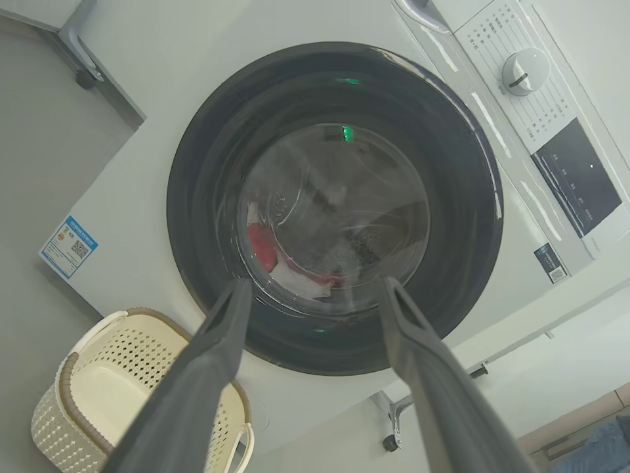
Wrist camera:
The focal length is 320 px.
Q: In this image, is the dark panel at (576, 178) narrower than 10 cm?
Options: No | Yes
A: Yes
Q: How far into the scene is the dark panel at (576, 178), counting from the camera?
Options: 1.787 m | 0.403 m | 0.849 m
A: 0.403 m
